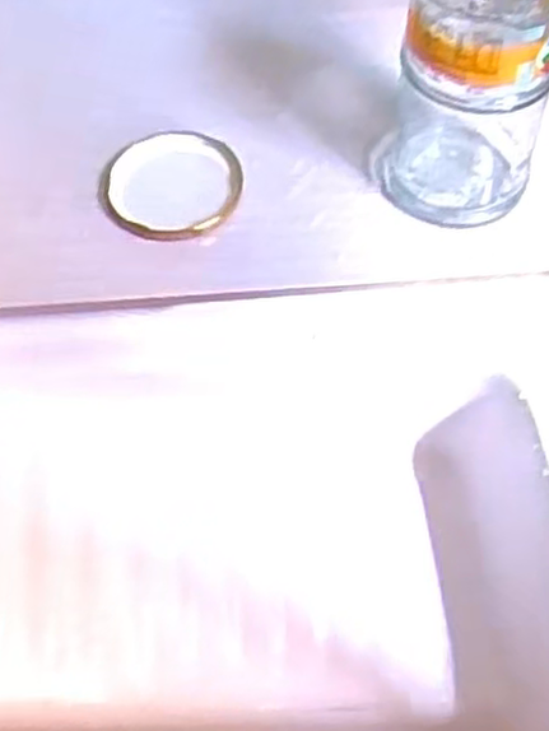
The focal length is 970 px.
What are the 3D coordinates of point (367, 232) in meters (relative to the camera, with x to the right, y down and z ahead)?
(0.052, -0.074, 0.533)

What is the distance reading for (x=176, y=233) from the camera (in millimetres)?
537

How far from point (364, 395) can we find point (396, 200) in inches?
4.51

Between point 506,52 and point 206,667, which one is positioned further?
point 206,667

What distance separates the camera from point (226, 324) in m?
0.54

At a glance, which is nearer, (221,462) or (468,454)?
(221,462)

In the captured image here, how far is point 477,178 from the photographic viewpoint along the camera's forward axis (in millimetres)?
546

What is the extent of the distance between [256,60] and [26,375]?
10.41 inches

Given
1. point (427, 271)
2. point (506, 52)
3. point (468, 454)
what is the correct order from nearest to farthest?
point (506, 52) → point (427, 271) → point (468, 454)

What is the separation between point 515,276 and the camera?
52.9 centimetres

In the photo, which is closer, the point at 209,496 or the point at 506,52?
the point at 506,52

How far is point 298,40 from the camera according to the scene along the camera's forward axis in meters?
0.64

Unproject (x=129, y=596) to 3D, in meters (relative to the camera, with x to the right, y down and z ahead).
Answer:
(-0.077, 0.122, 0.520)

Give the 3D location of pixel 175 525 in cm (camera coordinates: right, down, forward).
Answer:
(-5.4, 8.7, 53.2)

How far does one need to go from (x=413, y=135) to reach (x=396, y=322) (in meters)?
0.12

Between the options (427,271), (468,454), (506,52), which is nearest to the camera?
(506,52)

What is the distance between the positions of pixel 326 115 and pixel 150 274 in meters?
0.16

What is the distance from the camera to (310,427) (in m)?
0.56

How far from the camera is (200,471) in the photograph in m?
0.54

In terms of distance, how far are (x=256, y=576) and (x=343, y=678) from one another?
0.07 m

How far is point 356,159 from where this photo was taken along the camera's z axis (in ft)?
1.87

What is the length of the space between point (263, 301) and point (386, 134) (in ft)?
0.44

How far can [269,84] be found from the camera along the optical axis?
2.017 feet
